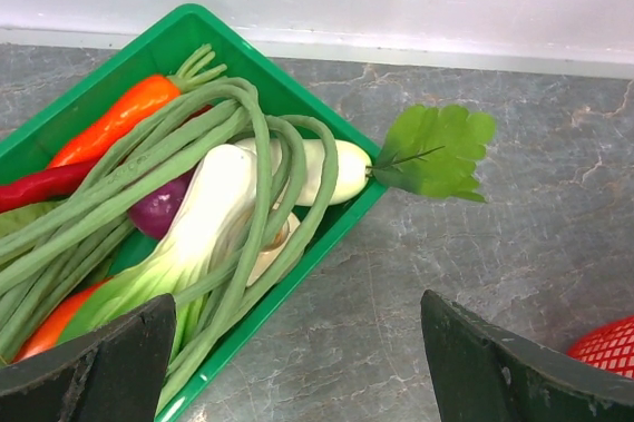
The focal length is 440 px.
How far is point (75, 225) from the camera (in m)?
0.288
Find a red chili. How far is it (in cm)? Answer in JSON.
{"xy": [42, 186], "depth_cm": 33.6}
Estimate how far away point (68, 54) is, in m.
0.433
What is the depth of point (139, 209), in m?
0.333
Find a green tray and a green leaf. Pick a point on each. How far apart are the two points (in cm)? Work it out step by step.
Green tray: pixel (191, 26), depth ≈ 39.3 cm
Green leaf: pixel (433, 148), depth ≈ 31.4 cm
Offset across the image ≈ 23.5 cm
Depth offset = 39.3 − 31.4 = 7.9 cm
Total distance = √(offset across the image² + depth offset²) = √(23.5² + 7.9²) = 24.8 cm
